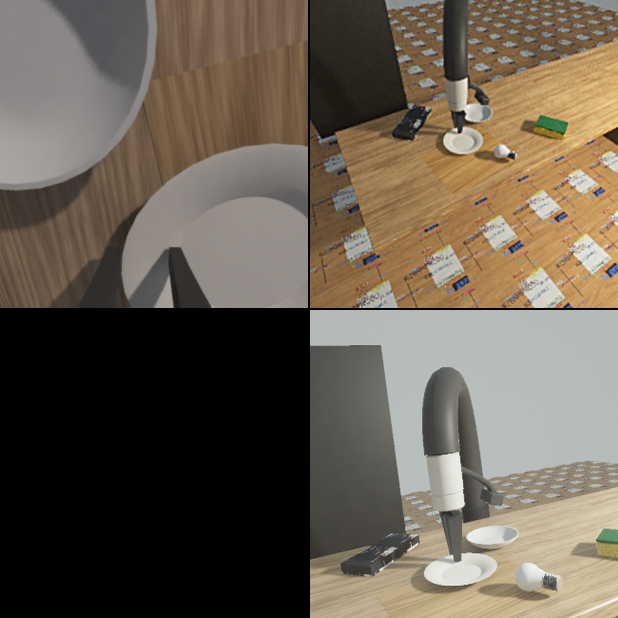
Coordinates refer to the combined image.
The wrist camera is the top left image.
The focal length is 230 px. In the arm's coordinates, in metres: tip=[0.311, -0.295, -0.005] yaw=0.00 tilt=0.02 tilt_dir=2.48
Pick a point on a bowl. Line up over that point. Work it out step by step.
Bowl: pixel (37, 86)
Where the gripper would land: (144, 243)
Gap right in the image ~ -0.050 m
Gap up in the image ~ 0.090 m
Image right, in the arm's axes = (cos(yaw), sin(yaw)) = (cos(0.00), sin(0.00)) = (1.000, 0.000)
Image up, in the arm's axes = (-sin(yaw), cos(yaw)) = (0.000, 1.000)
Move = gap right * image right + gap up * image up = -0.050 * (1.000, 0.000) + 0.090 * (0.000, 1.000) = (-0.050, 0.090) m
New position = tip + move = (0.311, -0.295) + (-0.050, 0.090) = (0.261, -0.205) m
Distance to move = sqrt((-0.050)**2 + 0.090**2) = 0.103 m
Lined up before the move (within 0.02 m)? 0.103 >= 0.02, so no
